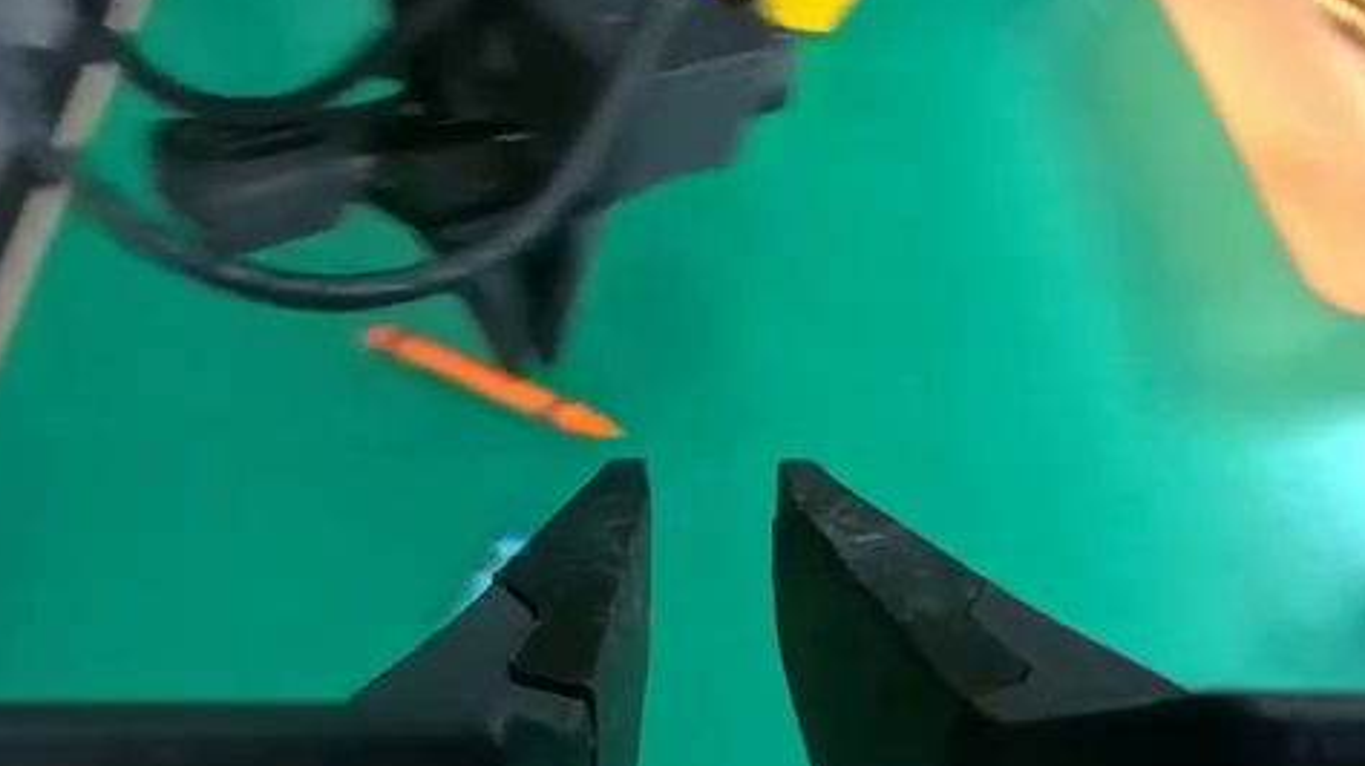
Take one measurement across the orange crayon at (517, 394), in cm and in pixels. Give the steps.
Actual span ≈ 9.2 cm
Edge pixels: (370, 332), (617, 436)
Apparent span = sqrt((617 - 370)^2 + (436 - 332)^2) = 268 px
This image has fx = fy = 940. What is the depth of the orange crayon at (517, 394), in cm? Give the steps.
Distance from the camera = focal length * actual span / apparent span = 940 * 9.2 / 268 = 32.3 cm
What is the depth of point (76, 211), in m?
0.338
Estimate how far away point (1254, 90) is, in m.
0.417
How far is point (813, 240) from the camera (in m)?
0.372
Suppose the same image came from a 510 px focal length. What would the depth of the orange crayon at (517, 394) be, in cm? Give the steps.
Distance from the camera = focal length * actual span / apparent span = 510 * 9.2 / 268 = 17.5 cm
